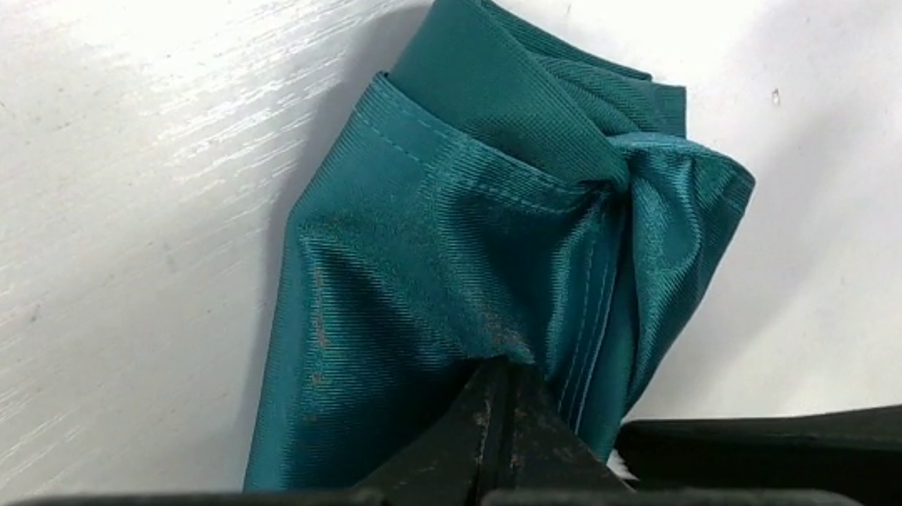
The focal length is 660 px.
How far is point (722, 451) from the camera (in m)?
0.150
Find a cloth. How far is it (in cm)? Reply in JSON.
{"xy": [510, 201], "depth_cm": 12.3}
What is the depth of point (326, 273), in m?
0.115
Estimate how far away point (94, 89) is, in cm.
9.8
